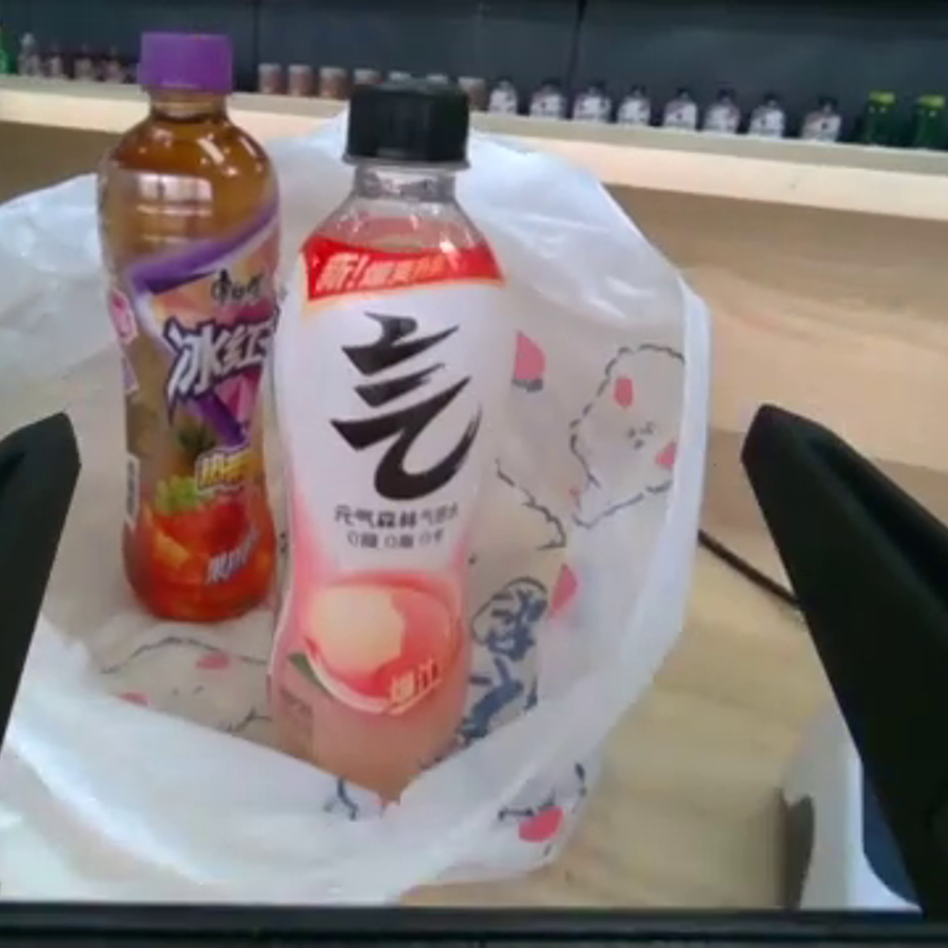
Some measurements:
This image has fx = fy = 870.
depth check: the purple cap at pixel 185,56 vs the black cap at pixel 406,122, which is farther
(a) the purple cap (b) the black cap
a
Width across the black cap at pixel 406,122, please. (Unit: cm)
1.9 cm
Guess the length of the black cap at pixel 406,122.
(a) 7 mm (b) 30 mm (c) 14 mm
b
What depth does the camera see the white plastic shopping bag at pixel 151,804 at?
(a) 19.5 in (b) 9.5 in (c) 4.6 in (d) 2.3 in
b
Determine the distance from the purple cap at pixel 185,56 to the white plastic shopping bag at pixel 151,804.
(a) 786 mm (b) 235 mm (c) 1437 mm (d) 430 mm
b
